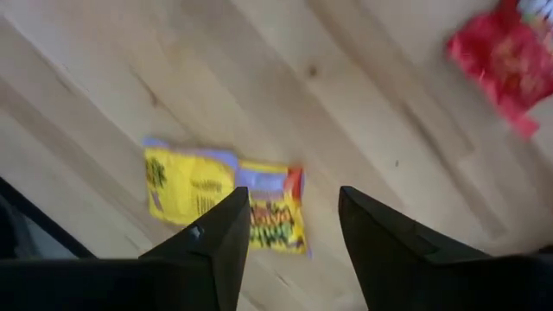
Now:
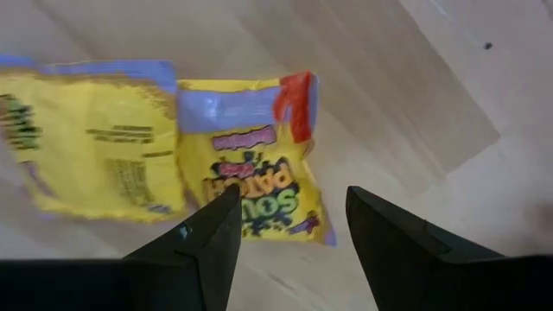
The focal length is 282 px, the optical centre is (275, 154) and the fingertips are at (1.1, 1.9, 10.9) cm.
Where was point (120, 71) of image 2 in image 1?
[210, 155]
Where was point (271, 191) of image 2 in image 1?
[278, 223]
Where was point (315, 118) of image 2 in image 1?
[304, 190]
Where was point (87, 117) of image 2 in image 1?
[191, 175]
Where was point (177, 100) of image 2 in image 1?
[236, 173]
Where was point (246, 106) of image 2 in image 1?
[270, 180]
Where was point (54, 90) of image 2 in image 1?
[176, 159]
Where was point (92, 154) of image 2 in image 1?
[189, 193]
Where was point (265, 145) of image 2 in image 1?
[277, 200]
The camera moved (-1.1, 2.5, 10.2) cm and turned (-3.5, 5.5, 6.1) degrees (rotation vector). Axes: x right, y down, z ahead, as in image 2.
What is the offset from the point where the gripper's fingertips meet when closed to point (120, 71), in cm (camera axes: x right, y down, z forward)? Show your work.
Match in image 1: (210, 155)
Lens distortion: small
Without the rotation = (210, 155) rotated by (3.5, -5.5, -6.1) degrees = (180, 146)
Parallax in y = 146 − 71 = 75 px
Pixels from centre = 146 − 154 = -8 px
Depth = (focal length × move down − pixels from centre × move ahead) ÷ parallax = (282 × 2.5 − (-8) × 10.2) ÷ 75 = (705 − (-81.6)) ÷ 75 = 786.6 ÷ 75 = 10.5 cm
Right of the camera = (x − centre x) × depth ÷ focal length = (120 − 275) × 10.5 ÷ 282 = -5.8 cm
Down from the camera = (y − centre y) × depth ÷ focal length = (71 − 154) × 10.5 ÷ 282 = -3.1 cm
Offset = (right, down, depth) − fingertips = (-5.8, -3.1, 10.5) − (1.1, 1.9, 10.9) = (-6.9, -5.0, -0.4) cm
Between the fingers? no
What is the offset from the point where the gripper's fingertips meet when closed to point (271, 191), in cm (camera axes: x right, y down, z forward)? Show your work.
Match in image 1: (278, 223)
Lens distortion: small
Without the rotation = (278, 223) rotated by (3.5, -5.5, -6.1) degrees = (257, 206)
Parallax in y = 206 − 191 = 15 px
Pixels from centre = 206 − 154 = 52 px
Depth = (focal length × move down − pixels from centre × move ahead) ÷ parallax = (282 × 2.5 − 52 × 10.2) ÷ 15 = (705 − 530.4) ÷ 15 = 174.6 ÷ 15 = 11.6 cm
Right of the camera = (x − centre x) × depth ÷ focal length = (271 − 275) × 11.6 ÷ 282 = -0.2 cm
Down from the camera = (y − centre y) × depth ÷ focal length = (191 − 154) × 11.6 ÷ 282 = 1.5 cm
Offset = (right, down, depth) − fingertips = (-0.2, 1.5, 11.6) − (1.1, 1.9, 10.9) = (-1.3, -0.4, 0.7) cm
Between the fingers? maybe
